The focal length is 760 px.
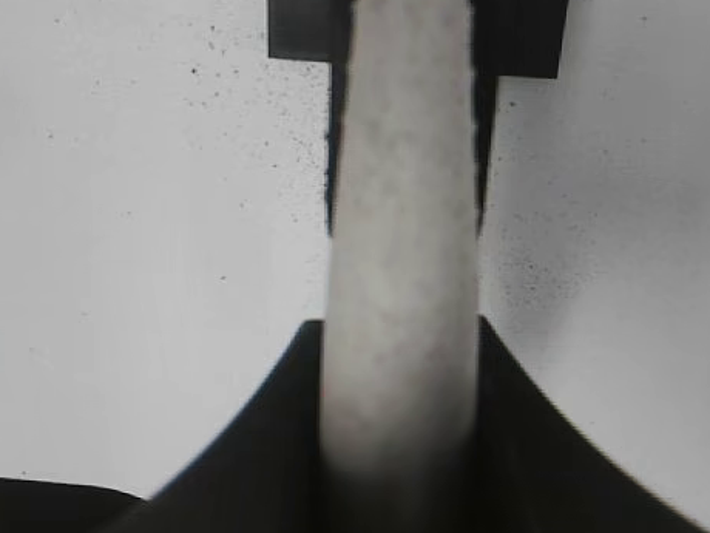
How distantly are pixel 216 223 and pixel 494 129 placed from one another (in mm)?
87

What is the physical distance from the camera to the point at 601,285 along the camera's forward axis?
23.0 cm

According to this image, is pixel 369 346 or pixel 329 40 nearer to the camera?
pixel 369 346

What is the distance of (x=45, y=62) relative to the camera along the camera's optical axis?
0.21 m

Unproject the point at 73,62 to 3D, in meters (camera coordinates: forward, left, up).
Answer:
(0.211, 0.077, 0.056)

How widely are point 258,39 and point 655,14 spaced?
0.11 meters

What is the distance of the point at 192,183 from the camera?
0.23 metres

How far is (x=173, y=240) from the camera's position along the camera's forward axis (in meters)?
0.23

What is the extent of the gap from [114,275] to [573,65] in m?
0.15

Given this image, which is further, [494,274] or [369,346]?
[494,274]

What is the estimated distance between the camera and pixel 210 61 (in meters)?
0.21

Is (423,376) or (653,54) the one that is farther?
(653,54)

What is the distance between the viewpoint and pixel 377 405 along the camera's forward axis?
9.0 centimetres

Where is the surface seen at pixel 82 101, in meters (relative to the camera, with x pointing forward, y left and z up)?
(0.216, 0.076, 0.046)

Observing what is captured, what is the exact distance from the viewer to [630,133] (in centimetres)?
20.7

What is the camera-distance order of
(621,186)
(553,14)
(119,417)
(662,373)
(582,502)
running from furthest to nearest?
(119,417) → (662,373) → (621,186) → (553,14) → (582,502)

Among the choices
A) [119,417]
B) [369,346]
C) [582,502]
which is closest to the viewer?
[582,502]

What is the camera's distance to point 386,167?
0.312 feet

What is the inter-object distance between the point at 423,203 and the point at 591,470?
1.44 inches

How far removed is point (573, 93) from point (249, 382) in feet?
0.45

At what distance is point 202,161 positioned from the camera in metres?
0.22

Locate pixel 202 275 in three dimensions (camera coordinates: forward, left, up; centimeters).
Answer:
(23.9, 4.7, -0.3)

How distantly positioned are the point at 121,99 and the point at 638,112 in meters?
0.14
